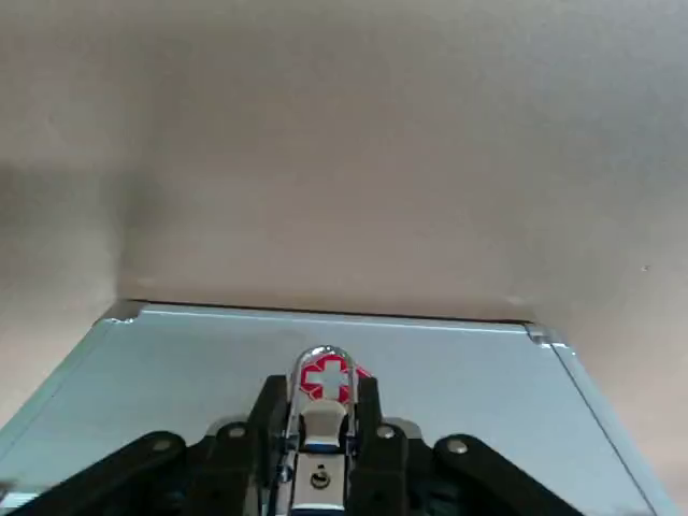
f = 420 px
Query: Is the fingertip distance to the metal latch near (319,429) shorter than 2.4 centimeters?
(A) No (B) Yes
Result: (B) Yes
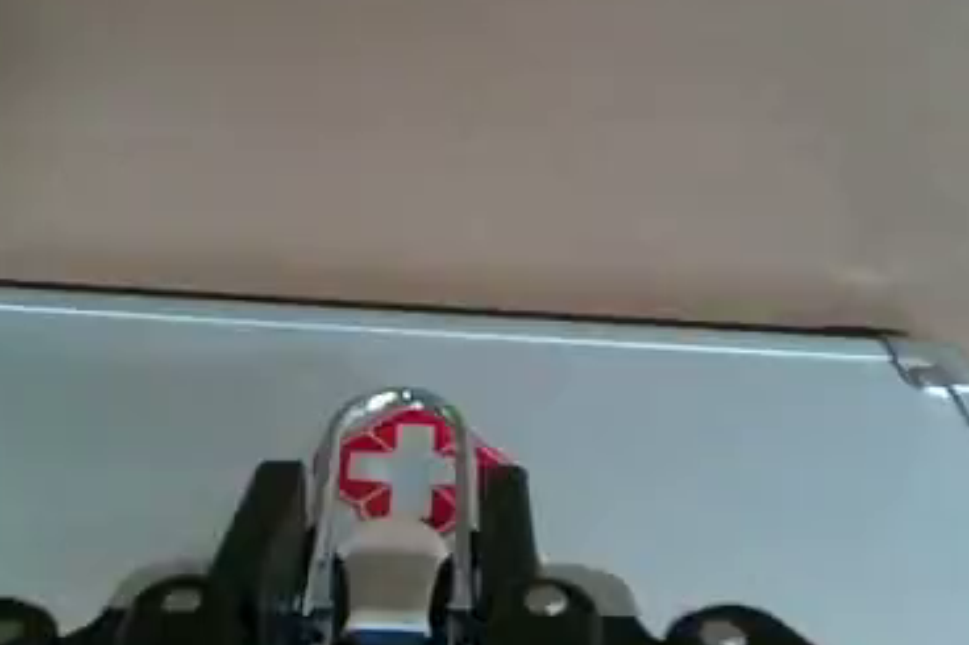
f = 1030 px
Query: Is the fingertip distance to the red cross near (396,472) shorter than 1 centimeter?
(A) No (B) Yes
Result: (A) No
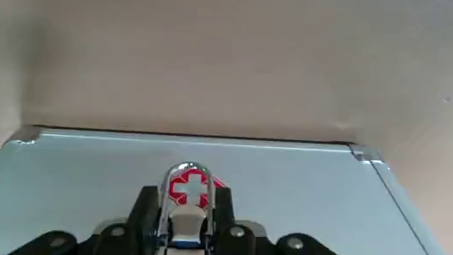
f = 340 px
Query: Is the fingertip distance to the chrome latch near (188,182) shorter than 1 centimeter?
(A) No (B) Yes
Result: (A) No
